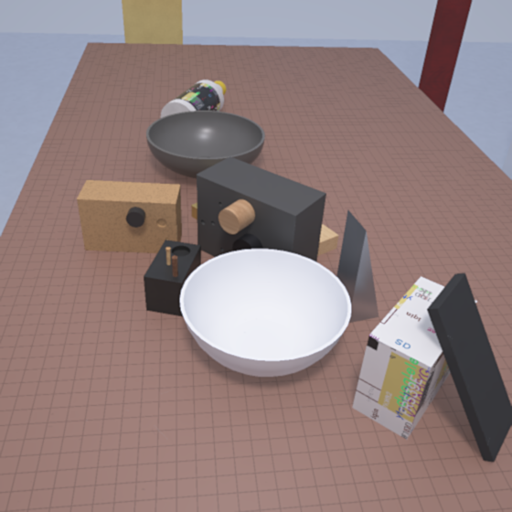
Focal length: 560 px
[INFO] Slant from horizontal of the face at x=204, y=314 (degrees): 52
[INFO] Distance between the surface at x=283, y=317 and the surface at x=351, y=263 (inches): 4
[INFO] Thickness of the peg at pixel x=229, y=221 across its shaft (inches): 1
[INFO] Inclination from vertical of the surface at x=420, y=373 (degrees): 0
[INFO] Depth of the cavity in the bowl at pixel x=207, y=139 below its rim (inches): 2
